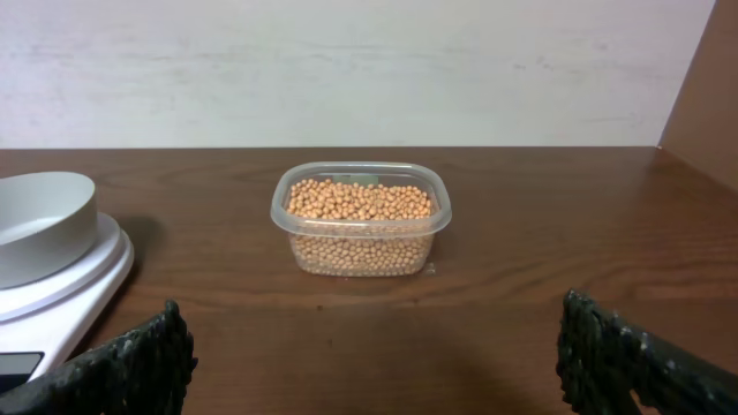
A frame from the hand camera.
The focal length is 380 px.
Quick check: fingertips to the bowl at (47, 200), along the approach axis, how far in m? 0.223 m.
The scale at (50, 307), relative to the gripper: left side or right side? Left.
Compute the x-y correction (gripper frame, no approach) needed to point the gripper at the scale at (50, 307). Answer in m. 0.236 m to the left and 0.112 m down.
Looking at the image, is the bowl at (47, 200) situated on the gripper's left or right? Left.
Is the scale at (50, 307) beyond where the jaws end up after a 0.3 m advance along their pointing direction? No.
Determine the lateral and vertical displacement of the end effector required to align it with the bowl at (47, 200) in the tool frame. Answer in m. 0.280 m to the left and 0.059 m down.
